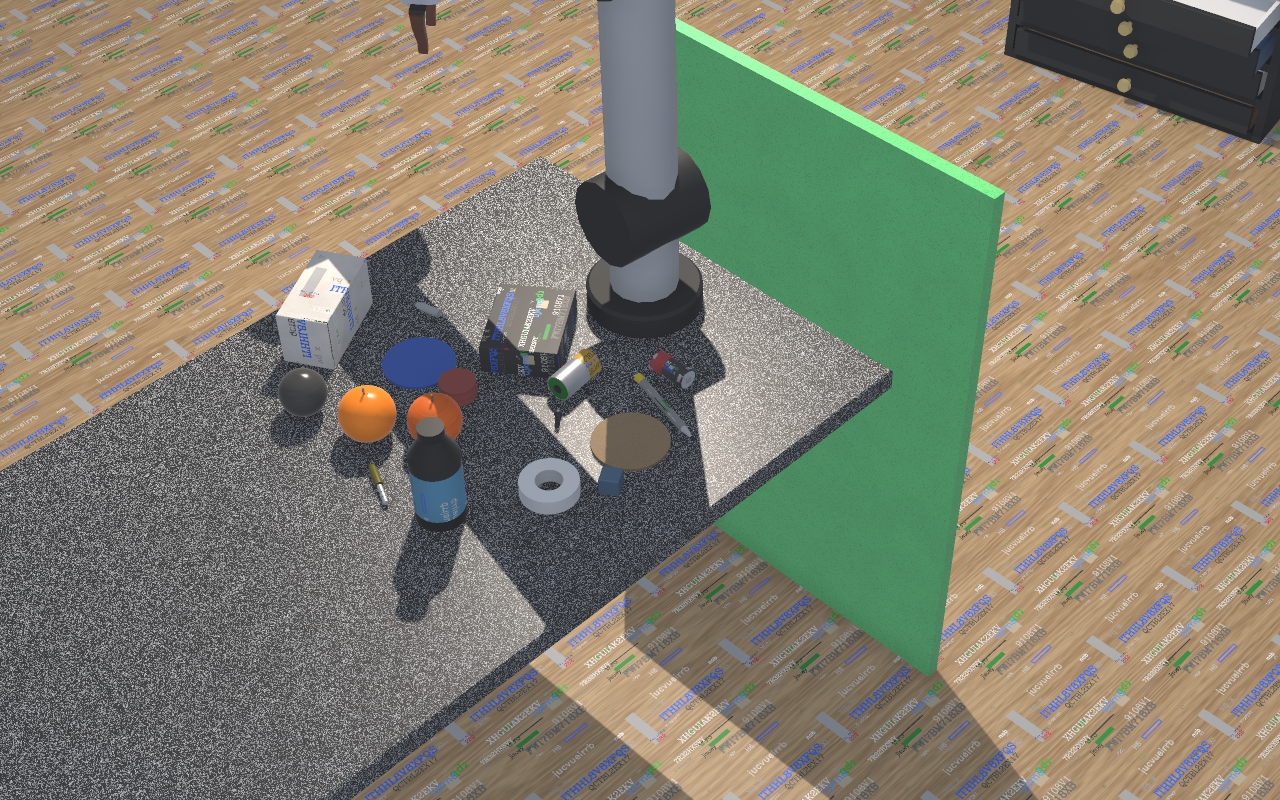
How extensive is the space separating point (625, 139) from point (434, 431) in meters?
0.41

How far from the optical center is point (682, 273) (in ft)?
7.63

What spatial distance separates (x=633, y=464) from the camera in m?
2.13

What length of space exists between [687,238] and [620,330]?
431mm

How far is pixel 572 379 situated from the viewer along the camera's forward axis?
2201mm

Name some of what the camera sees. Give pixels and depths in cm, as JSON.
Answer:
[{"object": "pen", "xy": [662, 404], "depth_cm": 219.4}, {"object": "coaster", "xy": [630, 441], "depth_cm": 216.0}]

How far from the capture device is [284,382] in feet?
7.13

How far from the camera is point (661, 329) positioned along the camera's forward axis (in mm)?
2281

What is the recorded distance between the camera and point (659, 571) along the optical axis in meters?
2.96

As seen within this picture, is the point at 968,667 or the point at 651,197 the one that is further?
the point at 968,667

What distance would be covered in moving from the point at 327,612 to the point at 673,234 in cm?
60.2

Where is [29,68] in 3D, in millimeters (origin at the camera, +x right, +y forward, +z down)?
(-1294, 4016, -703)

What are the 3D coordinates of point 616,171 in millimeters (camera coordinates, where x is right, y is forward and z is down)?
(-27, 2167, -261)

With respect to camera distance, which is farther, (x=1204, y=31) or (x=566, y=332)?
(x=1204, y=31)

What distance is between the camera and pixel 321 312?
7.304ft

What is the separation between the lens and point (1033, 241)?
3536 millimetres

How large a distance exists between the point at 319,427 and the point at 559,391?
280 mm
